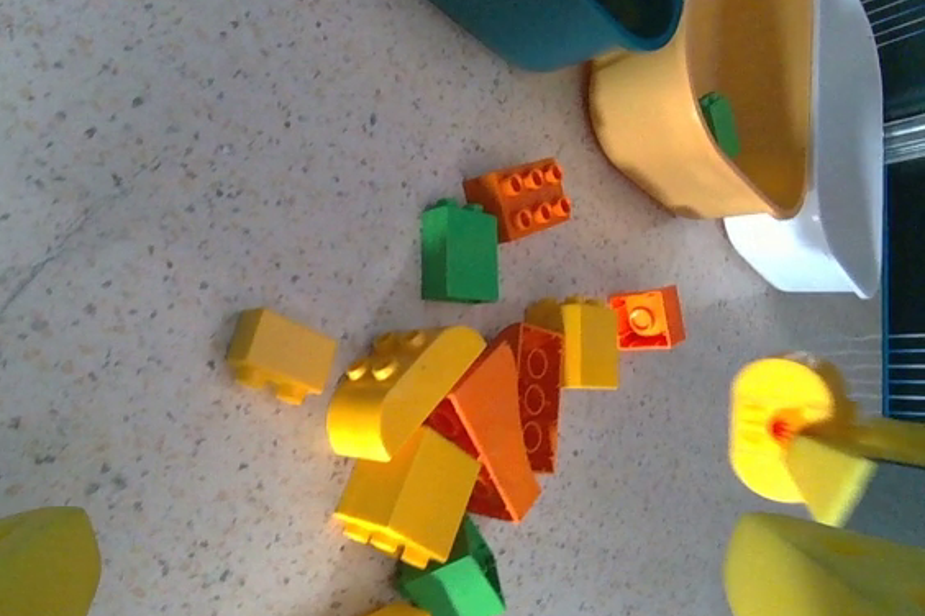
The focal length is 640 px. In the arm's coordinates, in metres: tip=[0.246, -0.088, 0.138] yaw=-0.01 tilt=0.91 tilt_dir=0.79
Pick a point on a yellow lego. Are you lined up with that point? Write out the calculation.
Yellow lego: at (394, 387)
Going straight down, the gripper lands at: (124, 466)
Error right in the image ≈ 0.077 m
Error up in the image ≈ 0.024 m
Image right, in the arm's axes = (cos(yaw), sin(yaw)) = (cos(-0.01), sin(-0.01)) = (1.000, -0.010)
Image up, in the arm's axes = (-sin(yaw), cos(yaw)) = (0.010, 1.000)
Move = error right × image right + error up × image up = 0.077 × (1.000, -0.010) + 0.024 × (0.010, 1.000) = (0.077, 0.023) m
Goal = tip + move = (0.246, -0.088) + (0.077, 0.023) = (0.323, -0.065) m
Length of the move = √(0.077² + 0.023²) = 0.080 m
Lined up (within 0.02 m)? 0.080 ≥ 0.02, so no
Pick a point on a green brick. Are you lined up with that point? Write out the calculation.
Green brick: at (460, 235)
Going straight down, the gripper lands at: (124, 466)
Error right in the image ≈ 0.124 m
Error up in the image ≈ 0.087 m
Image right, in the arm's axes = (cos(yaw), sin(yaw)) = (cos(-0.01), sin(-0.01)) = (1.000, -0.010)
Image up, in the arm's axes = (-sin(yaw), cos(yaw)) = (0.010, 1.000)
Move = error right × image right + error up × image up = 0.124 × (1.000, -0.010) + 0.087 × (0.010, 1.000) = (0.125, 0.086) m
Goal = tip + move = (0.246, -0.088) + (0.125, 0.086) = (0.371, -0.002) m
Length of the move = √(0.125² + 0.086²) = 0.152 m
Lined up (within 0.02 m)? 0.152 ≥ 0.02, so no
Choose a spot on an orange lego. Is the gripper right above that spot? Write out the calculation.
Orange lego: at (522, 195)
Going straight down, the gripper lands at: (124, 466)
Error right in the image ≈ 0.160 m
Error up in the image ≈ 0.111 m
Image right, in the arm's axes = (cos(yaw), sin(yaw)) = (cos(-0.01), sin(-0.01)) = (1.000, -0.010)
Image up, in the arm's axes = (-sin(yaw), cos(yaw)) = (0.010, 1.000)
Move = error right × image right + error up × image up = 0.160 × (1.000, -0.010) + 0.111 × (0.010, 1.000) = (0.161, 0.109) m
Goal = tip + move = (0.246, -0.088) + (0.161, 0.109) = (0.407, 0.021) m
Length of the move = √(0.161² + 0.109²) = 0.194 m
Lined up (within 0.02 m)? 0.194 ≥ 0.02, so no
